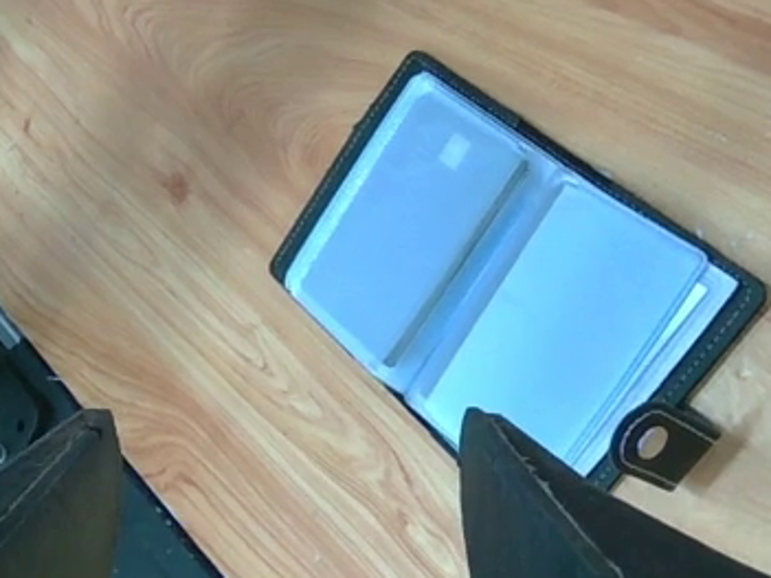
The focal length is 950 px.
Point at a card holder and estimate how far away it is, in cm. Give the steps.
Pixel: (519, 295)
Endpoints: (434, 431), (605, 178)
Apparent span = √((605 − 434)² + (431 − 178)²) = 305 px
Actual span ≈ 10.0 cm
Distance = focal length × actual span / apparent span = 950 × 10.0 / 305 = 31.1 cm
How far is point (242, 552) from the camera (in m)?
0.383
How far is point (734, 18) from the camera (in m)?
0.284
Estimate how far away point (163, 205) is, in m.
0.436
